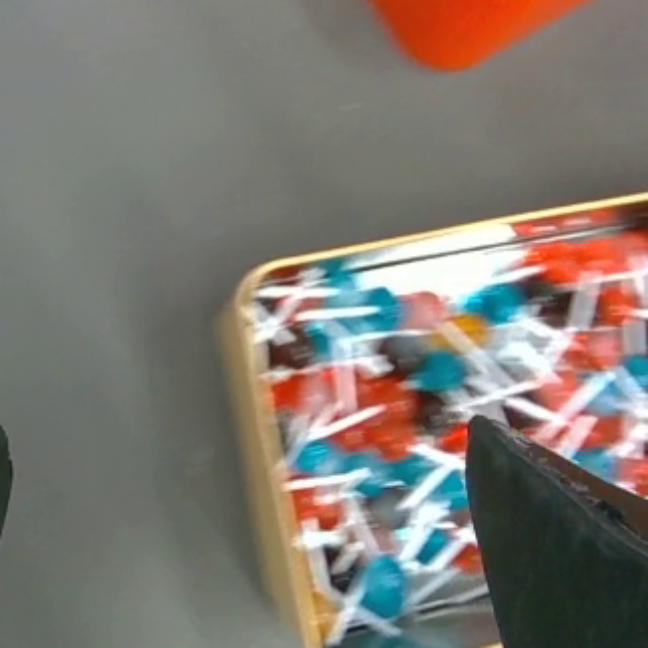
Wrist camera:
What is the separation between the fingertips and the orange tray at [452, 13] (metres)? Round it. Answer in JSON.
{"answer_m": 0.17}
